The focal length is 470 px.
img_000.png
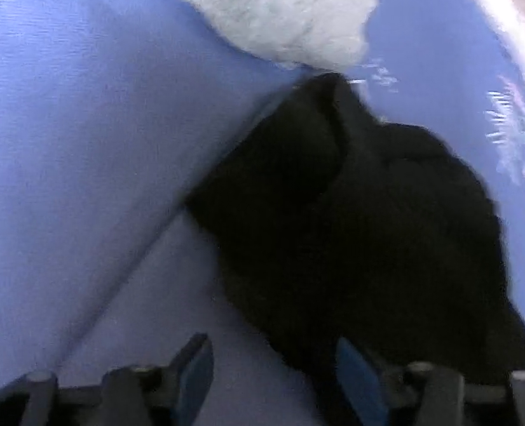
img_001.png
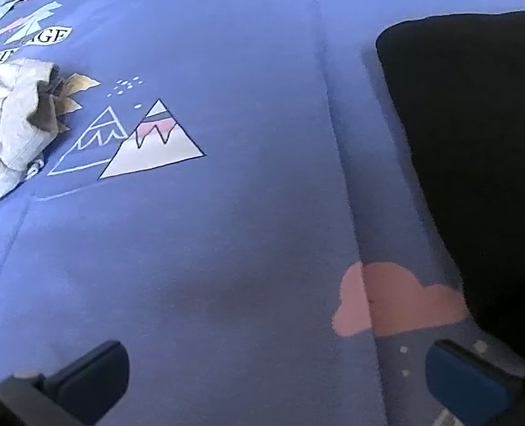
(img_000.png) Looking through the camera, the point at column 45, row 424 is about 2.9 in away.
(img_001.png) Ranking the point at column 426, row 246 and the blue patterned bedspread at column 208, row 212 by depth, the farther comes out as the blue patterned bedspread at column 208, row 212.
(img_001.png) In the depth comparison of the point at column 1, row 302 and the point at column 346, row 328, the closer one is the point at column 346, row 328.
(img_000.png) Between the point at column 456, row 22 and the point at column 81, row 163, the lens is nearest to the point at column 81, row 163.
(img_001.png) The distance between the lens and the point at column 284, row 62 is 16.5 in.
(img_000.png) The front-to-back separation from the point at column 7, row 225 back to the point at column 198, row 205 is 1.9 in.
